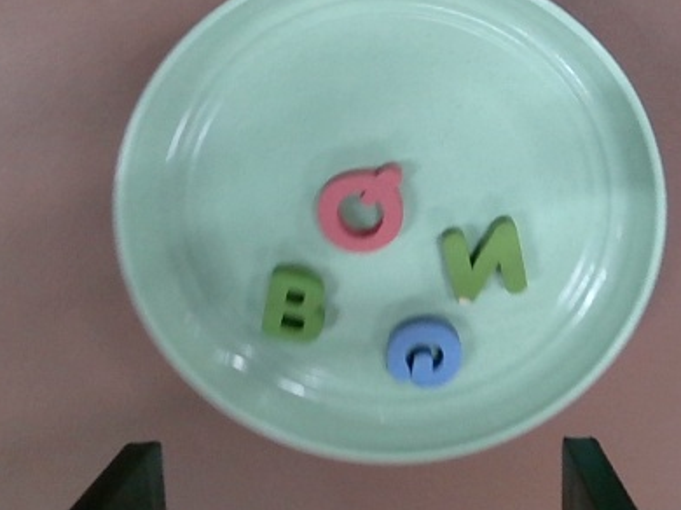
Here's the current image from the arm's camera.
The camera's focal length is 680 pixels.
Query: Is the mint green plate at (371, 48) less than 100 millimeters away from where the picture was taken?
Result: nope
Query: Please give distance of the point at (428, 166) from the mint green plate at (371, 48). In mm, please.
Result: 50 millimeters
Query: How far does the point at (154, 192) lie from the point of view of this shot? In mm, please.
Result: 253 millimeters
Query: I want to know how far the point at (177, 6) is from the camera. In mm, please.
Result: 240 millimeters
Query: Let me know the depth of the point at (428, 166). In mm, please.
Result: 253 millimeters
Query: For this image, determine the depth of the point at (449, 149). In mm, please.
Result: 249 millimeters
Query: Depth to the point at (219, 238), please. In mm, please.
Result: 270 millimeters
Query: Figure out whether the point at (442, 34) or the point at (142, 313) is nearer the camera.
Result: the point at (442, 34)
